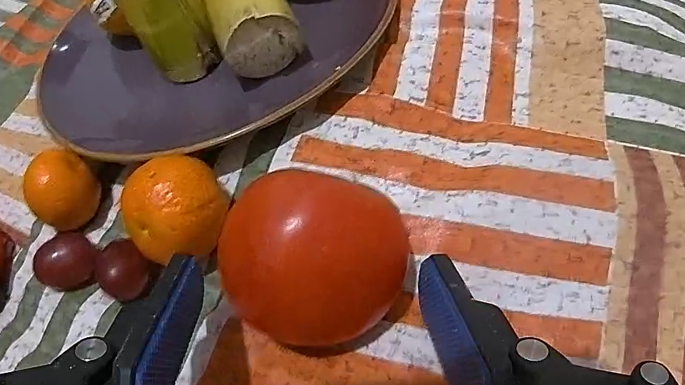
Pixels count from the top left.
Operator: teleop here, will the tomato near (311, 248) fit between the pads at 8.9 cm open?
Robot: yes
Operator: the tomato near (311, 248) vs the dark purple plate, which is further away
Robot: I think the dark purple plate.
